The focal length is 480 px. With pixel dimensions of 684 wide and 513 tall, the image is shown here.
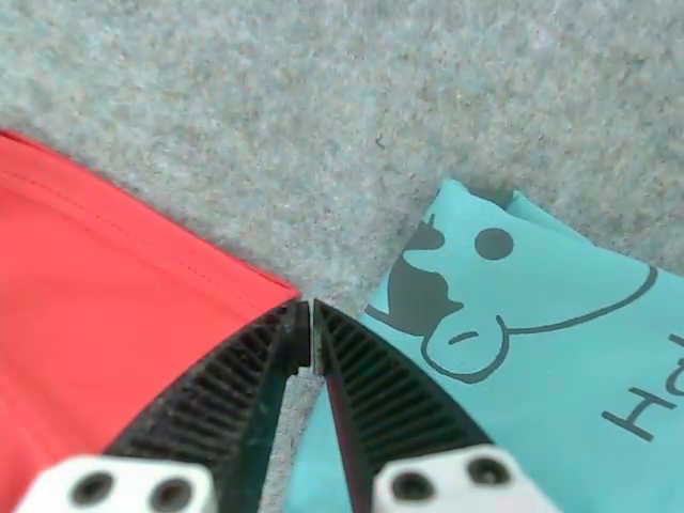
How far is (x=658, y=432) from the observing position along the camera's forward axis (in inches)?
6.40

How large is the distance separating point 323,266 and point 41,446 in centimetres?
11.2

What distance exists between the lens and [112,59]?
136 millimetres

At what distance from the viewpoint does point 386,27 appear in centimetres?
13.6

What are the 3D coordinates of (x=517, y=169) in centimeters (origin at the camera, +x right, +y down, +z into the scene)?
(5.6, -2.5, 15.1)

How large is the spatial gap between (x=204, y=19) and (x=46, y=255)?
0.279ft

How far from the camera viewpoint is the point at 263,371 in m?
0.103

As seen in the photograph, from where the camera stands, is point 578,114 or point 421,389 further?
point 578,114

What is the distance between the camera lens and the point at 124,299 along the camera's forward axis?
152 millimetres

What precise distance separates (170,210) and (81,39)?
2.05 inches

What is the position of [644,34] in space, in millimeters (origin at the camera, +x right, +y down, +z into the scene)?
(89, -62, 140)

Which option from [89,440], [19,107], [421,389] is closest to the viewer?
[421,389]

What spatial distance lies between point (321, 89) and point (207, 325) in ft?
0.266

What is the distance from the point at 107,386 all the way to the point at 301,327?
0.077m

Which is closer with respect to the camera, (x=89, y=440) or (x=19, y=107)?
(x=19, y=107)

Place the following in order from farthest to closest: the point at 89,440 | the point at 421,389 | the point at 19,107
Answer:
the point at 89,440
the point at 19,107
the point at 421,389

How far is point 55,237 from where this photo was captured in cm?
14.8

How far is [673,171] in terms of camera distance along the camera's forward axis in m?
0.154

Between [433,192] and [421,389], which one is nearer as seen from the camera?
[421,389]

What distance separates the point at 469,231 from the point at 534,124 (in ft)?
0.134

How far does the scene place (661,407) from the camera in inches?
6.28

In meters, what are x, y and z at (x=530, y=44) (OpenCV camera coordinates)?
(0.056, -0.059, 0.139)

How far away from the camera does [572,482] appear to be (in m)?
0.170
